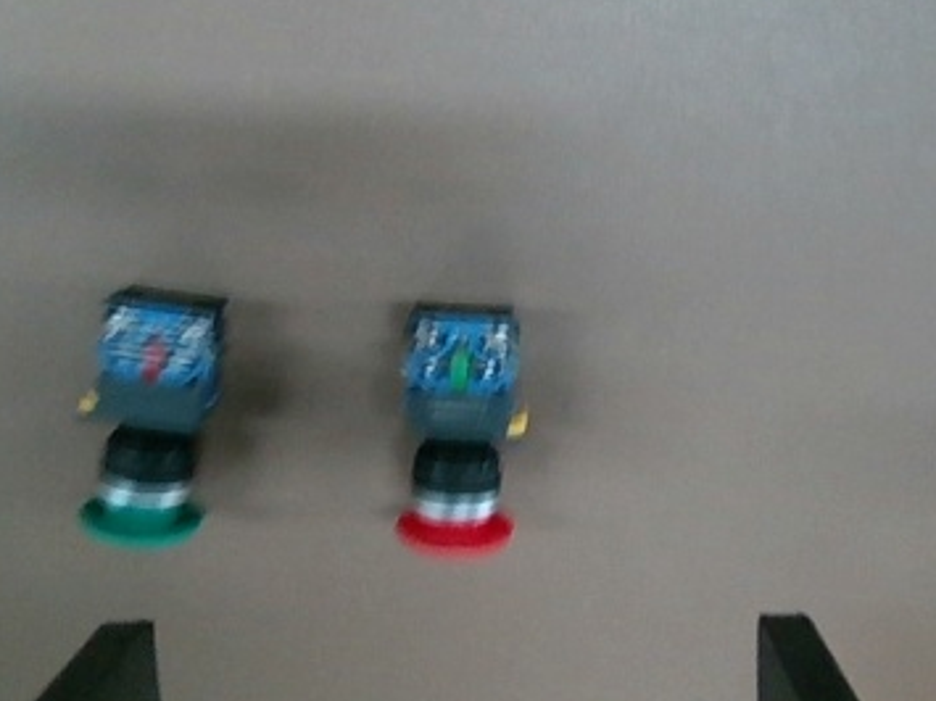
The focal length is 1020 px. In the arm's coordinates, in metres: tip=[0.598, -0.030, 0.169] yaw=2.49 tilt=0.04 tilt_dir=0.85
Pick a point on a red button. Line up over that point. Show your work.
Red button: pixel (457, 422)
Where the gripper would land: (487, 374)
Offset right in the image ≈ -0.010 m
Offset up in the image ≈ -0.015 m
Image right, in the arm's axes = (cos(yaw), sin(yaw)) = (cos(2.49), sin(2.49)) = (-0.795, 0.606)
Image up, in the arm's axes = (-sin(yaw), cos(yaw)) = (-0.606, -0.795)
Move = offset right * image right + offset up * image up = -0.010 * (-0.795, 0.606) + (-0.015) * (-0.606, -0.795) = (0.017, 0.006) m
Goal = tip + move = (0.598, -0.030) + (0.017, 0.006) = (0.615, -0.024) m
Length of the move = sqrt(0.017^2 + 0.006^2) = 0.018 m
Lined up already (within 0.02 m)? 0.018 < 0.02, so yes
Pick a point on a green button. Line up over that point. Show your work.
Green button: pixel (151, 415)
Where the gripper would land: (487, 374)
Offset right in the image ≈ -0.106 m
Offset up in the image ≈ -0.011 m
Image right, in the arm's axes = (cos(yaw), sin(yaw)) = (cos(2.49), sin(2.49)) = (-0.795, 0.606)
Image up, in the arm's axes = (-sin(yaw), cos(yaw)) = (-0.606, -0.795)
Move = offset right * image right + offset up * image up = -0.106 * (-0.795, 0.606) + (-0.011) * (-0.606, -0.795) = (0.091, -0.055) m
Goal = tip + move = (0.598, -0.030) + (0.091, -0.055) = (0.689, -0.085) m
Length of the move = sqrt(0.091^2 + (-0.055)^2) = 0.106 m
Lined up already (within 0.02 m)? 0.106 >= 0.02, so no
